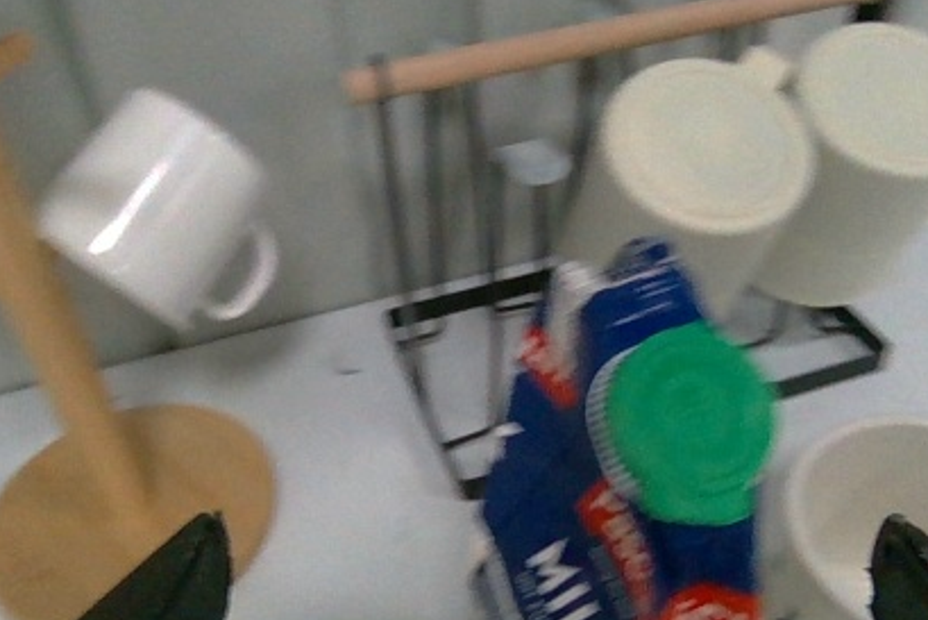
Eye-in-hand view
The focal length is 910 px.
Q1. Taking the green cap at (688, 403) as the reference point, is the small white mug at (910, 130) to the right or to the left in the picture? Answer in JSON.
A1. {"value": "right"}

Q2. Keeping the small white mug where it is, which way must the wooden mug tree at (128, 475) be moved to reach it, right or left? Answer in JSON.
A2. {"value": "right"}

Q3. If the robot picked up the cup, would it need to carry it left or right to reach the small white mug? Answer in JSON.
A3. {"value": "right"}

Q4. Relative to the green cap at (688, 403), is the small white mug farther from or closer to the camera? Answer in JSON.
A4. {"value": "farther"}

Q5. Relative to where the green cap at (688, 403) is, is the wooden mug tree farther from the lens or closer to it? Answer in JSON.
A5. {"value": "farther"}

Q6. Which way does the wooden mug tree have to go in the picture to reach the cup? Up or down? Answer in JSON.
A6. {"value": "up"}

